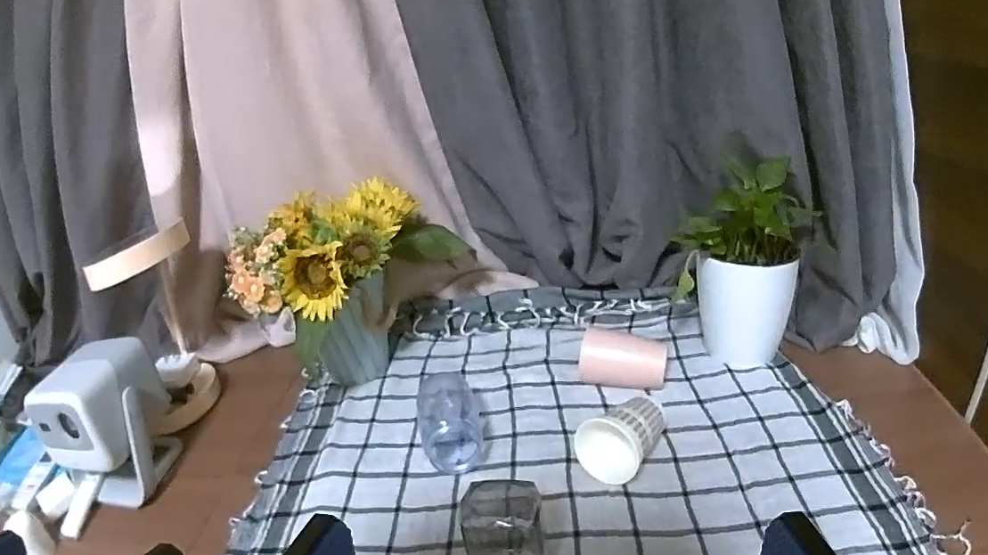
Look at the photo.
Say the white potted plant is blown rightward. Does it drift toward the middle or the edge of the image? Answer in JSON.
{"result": "the edge"}
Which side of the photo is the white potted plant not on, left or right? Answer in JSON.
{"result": "left"}
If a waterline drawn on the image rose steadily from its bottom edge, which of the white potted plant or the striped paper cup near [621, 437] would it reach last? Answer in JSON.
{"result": "the white potted plant"}
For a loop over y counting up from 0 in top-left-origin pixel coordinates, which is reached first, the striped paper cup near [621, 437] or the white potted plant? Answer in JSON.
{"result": "the white potted plant"}
